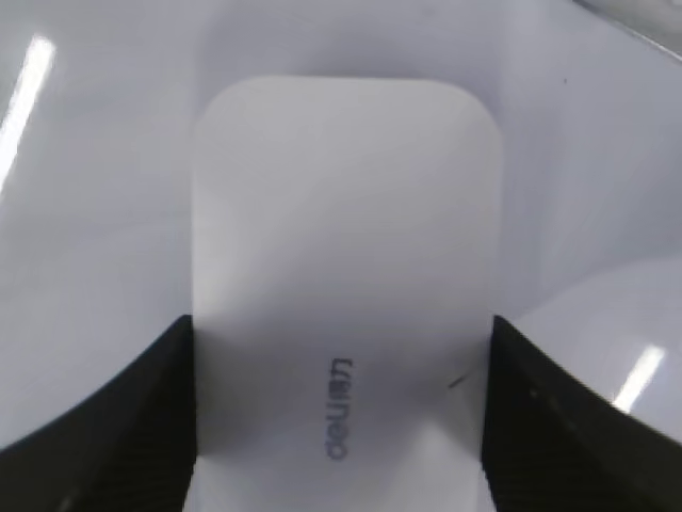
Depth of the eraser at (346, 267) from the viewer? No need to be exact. 105 mm
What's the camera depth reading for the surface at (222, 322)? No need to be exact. 107 mm
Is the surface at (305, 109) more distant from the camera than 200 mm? No
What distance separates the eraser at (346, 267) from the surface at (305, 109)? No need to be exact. 32 mm
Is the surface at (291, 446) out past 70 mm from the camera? Yes
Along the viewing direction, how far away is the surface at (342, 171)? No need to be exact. 104 mm
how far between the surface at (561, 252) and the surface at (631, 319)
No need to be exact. 26 mm
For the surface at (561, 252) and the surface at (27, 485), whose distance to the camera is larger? The surface at (561, 252)
